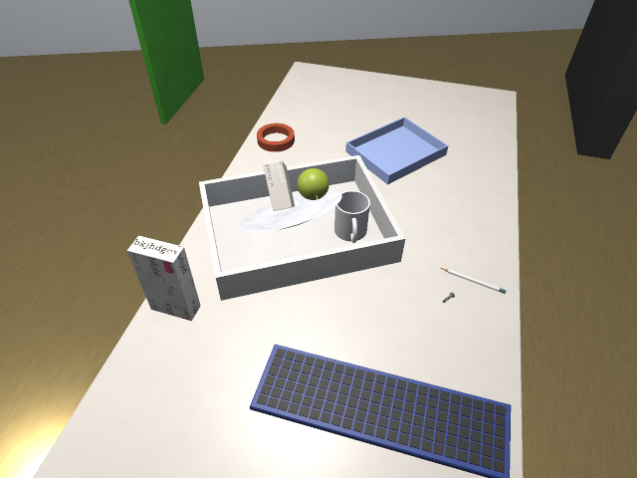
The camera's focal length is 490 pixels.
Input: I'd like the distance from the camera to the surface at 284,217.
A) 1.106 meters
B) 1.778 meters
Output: A)
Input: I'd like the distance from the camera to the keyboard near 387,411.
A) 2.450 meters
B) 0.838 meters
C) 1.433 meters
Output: B)
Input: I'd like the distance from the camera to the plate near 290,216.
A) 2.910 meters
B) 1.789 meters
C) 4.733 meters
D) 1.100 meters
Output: D)
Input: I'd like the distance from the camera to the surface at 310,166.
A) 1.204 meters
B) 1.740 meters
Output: A)
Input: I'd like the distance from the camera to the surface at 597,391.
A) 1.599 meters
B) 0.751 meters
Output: A)
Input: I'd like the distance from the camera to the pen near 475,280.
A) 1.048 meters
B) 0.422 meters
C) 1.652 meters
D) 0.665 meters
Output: A)
